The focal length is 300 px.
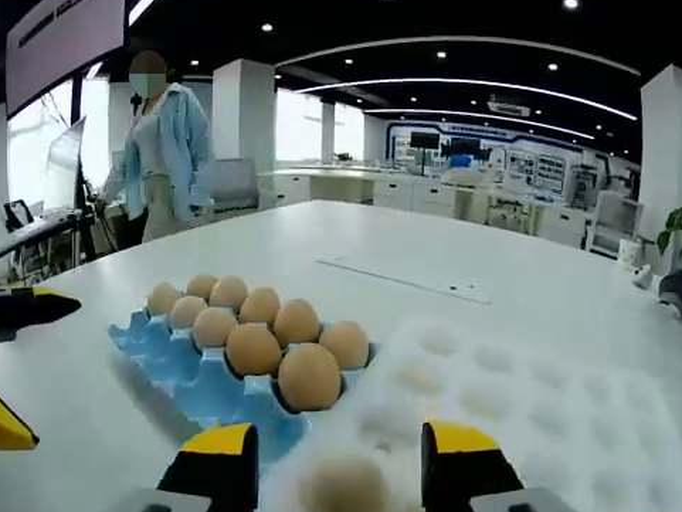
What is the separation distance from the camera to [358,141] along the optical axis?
6334 mm

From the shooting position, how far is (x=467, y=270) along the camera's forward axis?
51.0cm

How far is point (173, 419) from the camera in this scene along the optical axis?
17.8 centimetres

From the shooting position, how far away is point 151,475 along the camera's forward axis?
12.5 centimetres

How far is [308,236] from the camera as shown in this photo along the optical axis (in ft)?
2.26

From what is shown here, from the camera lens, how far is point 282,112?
5492mm

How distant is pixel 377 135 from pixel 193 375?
6921 mm

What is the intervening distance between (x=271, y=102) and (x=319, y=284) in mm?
4836

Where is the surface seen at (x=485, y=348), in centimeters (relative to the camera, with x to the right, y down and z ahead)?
(12.7, 7.8, 23.1)

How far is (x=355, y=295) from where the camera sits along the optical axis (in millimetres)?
400

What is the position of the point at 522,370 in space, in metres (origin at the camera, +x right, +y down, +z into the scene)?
(0.150, 0.090, 0.199)

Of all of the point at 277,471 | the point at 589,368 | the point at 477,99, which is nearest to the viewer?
the point at 277,471

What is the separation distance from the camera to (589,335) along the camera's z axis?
293mm

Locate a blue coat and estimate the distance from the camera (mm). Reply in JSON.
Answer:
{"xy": [165, 148], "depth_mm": 1083}

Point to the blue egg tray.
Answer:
(186, 376)

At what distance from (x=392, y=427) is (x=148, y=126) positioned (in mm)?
1446

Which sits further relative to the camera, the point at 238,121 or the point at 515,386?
the point at 238,121

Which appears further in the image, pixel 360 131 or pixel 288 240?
pixel 360 131

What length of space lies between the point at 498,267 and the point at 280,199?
3.30 metres

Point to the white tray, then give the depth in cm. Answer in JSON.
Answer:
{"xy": [549, 410], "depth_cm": 15.4}
